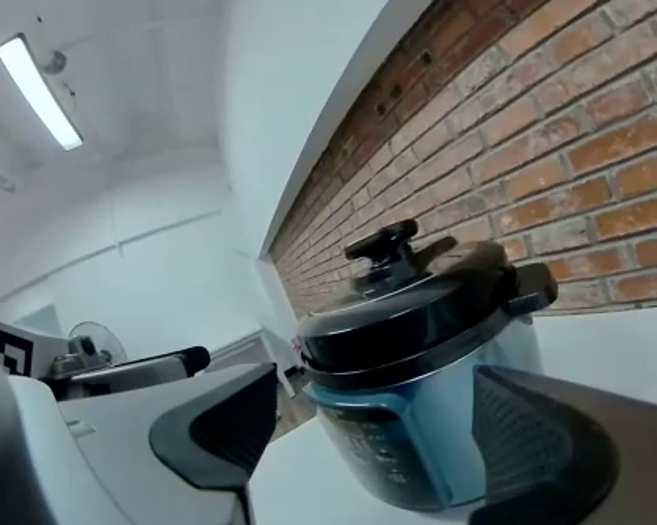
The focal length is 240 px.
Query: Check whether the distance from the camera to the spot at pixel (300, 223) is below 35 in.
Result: no
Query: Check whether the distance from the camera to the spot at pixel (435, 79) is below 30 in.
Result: yes
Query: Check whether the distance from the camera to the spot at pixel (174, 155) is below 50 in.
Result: no
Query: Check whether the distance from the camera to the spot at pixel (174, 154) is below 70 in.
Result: no
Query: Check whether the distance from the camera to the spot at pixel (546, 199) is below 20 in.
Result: yes
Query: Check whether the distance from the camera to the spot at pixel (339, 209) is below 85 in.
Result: yes
